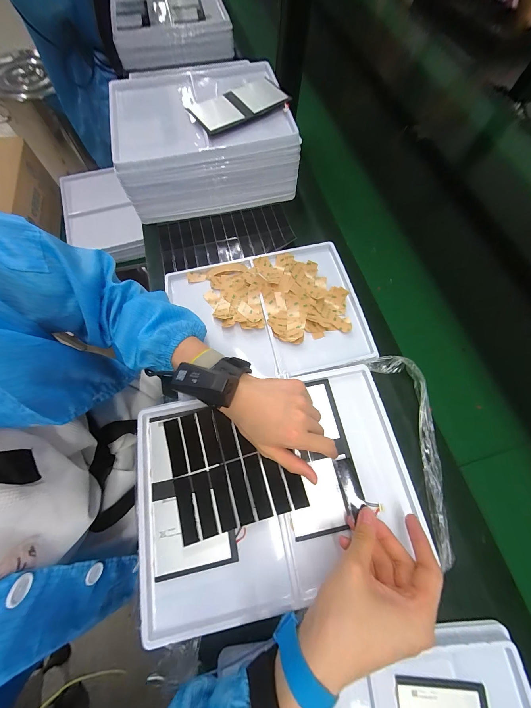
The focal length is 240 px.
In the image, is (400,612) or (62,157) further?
(62,157)

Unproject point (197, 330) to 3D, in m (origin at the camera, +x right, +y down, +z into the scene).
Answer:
(-0.093, -0.032, 0.330)

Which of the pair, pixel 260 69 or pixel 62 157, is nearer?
pixel 260 69

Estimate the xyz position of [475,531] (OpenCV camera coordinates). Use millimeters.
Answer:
(274, 232, 316)

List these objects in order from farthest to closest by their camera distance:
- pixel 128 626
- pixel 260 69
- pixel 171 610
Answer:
pixel 128 626 → pixel 260 69 → pixel 171 610

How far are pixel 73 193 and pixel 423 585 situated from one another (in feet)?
4.12

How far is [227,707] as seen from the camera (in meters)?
0.18

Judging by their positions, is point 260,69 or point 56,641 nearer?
point 56,641

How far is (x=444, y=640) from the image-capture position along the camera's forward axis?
0.885ft

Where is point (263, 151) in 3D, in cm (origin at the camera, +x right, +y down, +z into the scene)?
(-0.4, -34.7, 41.5)

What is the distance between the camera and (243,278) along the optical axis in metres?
0.43

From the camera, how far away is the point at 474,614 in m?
0.29

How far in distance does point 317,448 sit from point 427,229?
696 mm

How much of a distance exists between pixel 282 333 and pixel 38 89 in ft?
6.42

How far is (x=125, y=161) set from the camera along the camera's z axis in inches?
16.32

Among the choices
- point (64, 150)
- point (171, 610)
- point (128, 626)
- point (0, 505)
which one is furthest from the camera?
point (64, 150)

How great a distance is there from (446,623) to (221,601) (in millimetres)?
268

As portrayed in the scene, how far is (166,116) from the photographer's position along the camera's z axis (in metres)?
0.46

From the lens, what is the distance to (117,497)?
0.38m

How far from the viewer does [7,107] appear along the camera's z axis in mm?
1196

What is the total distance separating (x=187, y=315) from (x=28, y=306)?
159 millimetres

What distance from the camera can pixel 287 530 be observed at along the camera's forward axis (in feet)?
0.91

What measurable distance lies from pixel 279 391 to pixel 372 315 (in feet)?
0.96
